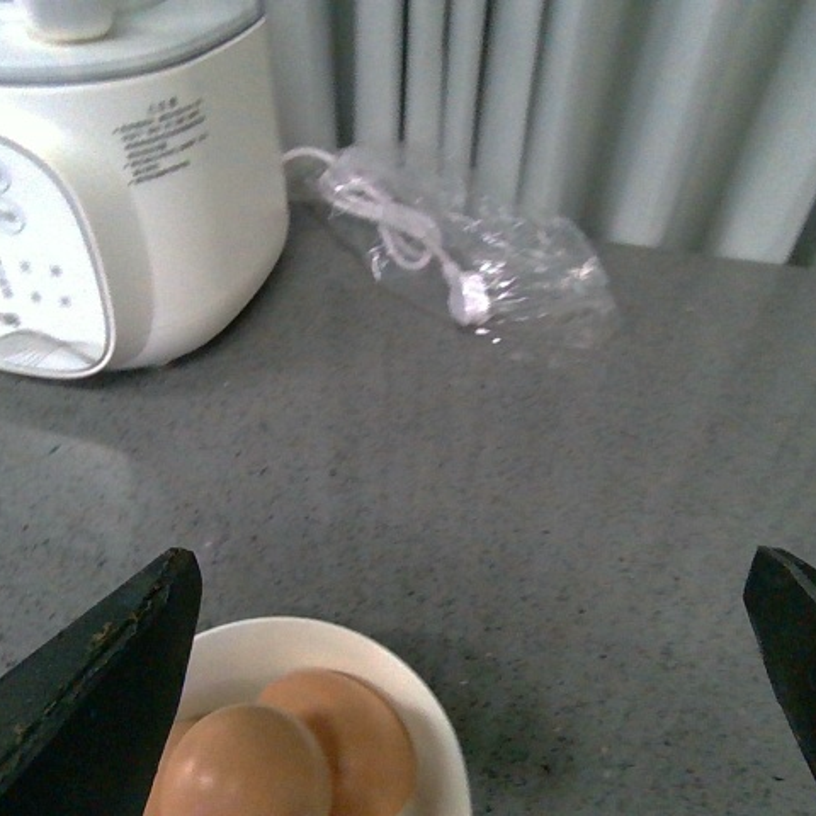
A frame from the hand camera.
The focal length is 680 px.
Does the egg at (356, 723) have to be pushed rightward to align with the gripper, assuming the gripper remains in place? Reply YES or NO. YES
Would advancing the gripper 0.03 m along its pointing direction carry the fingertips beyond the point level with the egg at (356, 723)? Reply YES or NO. NO
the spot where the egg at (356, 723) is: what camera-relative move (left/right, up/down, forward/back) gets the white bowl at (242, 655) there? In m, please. Right: 0.040 m, then down: 0.015 m, then back: 0.017 m
